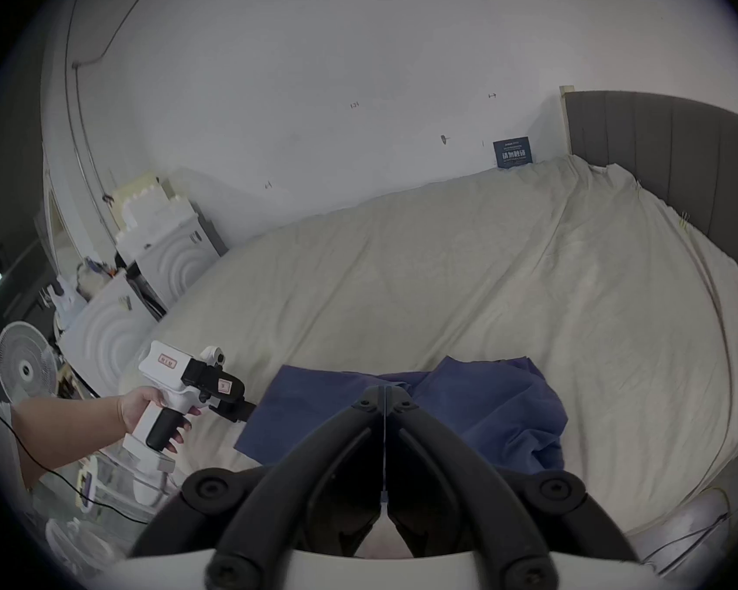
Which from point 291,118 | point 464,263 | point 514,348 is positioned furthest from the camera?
point 291,118

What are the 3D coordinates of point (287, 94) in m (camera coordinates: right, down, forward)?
(-0.425, -0.971, 0.907)

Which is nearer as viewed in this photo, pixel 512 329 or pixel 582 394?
pixel 582 394

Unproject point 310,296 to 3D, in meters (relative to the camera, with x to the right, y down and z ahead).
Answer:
(-0.138, 0.004, 0.576)

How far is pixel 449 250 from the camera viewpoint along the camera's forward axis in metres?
0.51

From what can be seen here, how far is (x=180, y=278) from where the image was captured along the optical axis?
47.98 inches

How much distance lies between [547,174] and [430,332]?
74.2 centimetres

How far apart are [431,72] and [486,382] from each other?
1.16 m

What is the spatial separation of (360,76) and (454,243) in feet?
3.04

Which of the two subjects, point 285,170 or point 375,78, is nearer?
point 375,78

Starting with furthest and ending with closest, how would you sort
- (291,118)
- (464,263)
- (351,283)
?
(291,118) → (351,283) → (464,263)

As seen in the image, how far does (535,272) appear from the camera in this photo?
359mm

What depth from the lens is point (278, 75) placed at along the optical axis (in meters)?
0.84

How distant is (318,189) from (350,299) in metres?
0.94

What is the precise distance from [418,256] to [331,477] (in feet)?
1.70

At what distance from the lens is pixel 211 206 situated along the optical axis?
1431mm

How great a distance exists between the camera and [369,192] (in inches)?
46.13

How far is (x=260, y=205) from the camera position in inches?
53.18

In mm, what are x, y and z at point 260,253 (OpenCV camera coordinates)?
(-498, -185, 1051)

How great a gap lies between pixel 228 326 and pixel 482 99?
50.37 inches

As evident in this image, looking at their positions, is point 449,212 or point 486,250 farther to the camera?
point 449,212

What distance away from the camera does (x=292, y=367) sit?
38.9 centimetres

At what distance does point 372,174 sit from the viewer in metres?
1.11
